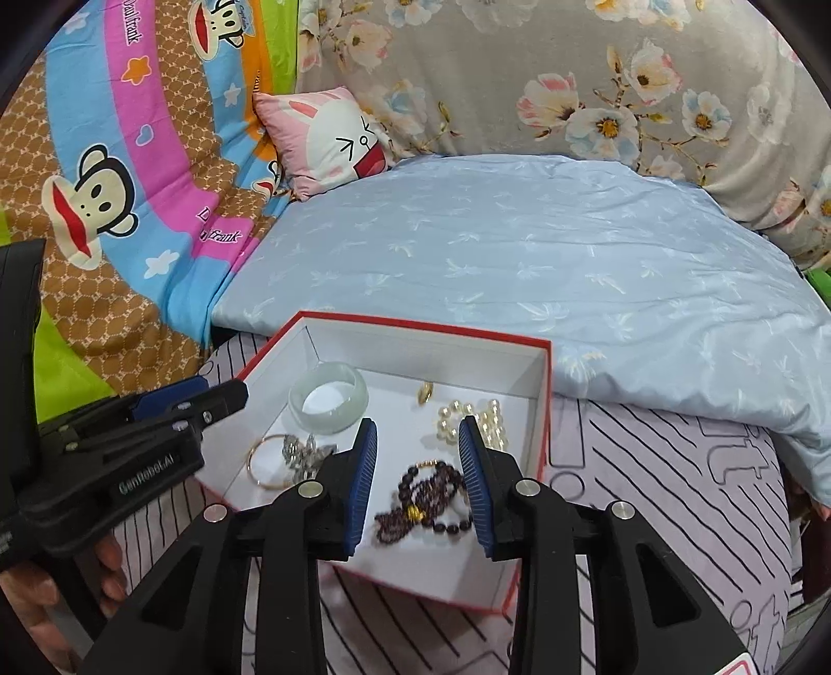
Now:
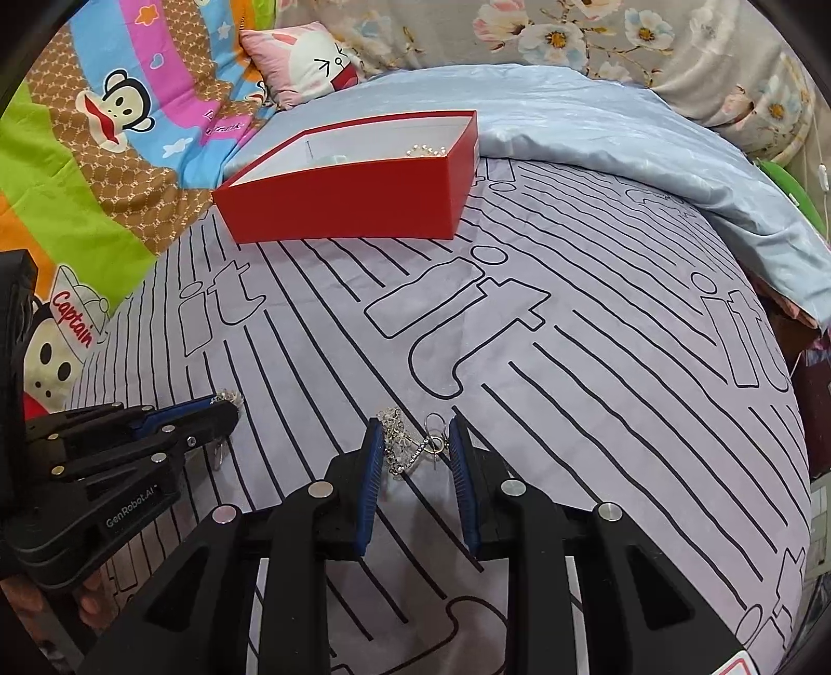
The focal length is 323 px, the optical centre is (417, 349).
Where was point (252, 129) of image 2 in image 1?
[253, 239]
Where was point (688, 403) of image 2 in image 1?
out of view
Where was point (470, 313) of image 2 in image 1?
out of view
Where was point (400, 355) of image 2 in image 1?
out of view
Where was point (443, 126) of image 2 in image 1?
[499, 353]
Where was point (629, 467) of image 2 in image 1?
out of view
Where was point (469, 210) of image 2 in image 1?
hidden
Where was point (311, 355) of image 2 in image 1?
out of view
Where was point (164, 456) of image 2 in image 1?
on the gripper
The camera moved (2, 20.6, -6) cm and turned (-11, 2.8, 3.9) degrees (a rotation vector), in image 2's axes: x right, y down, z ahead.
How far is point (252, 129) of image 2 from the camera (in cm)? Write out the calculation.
Same point in image 1: (253, 239)
Lens distortion: too large to triangulate
Depth ≈ 51.2 cm
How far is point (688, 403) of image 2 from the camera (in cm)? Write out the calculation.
Same point in image 1: out of view, so can't triangulate
Depth ≈ 12.5 cm
